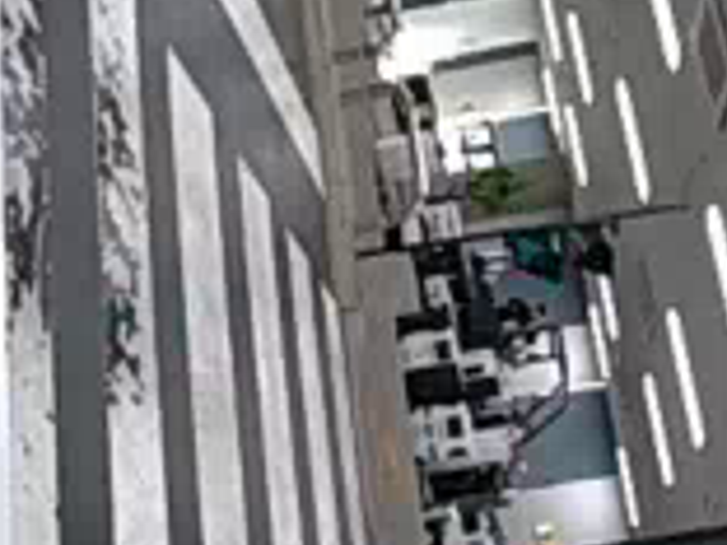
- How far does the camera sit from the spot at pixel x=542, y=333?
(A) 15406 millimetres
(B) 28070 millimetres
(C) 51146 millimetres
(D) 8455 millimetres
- (D)
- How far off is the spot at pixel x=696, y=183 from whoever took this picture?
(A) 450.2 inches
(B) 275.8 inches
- (B)
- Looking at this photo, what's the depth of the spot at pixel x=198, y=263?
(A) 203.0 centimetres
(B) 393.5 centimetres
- (B)
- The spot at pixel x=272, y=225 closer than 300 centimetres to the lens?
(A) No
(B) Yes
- (A)
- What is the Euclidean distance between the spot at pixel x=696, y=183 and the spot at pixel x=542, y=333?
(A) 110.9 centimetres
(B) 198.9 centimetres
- (B)
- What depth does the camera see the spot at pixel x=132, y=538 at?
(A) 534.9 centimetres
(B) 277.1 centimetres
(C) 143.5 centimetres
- (B)
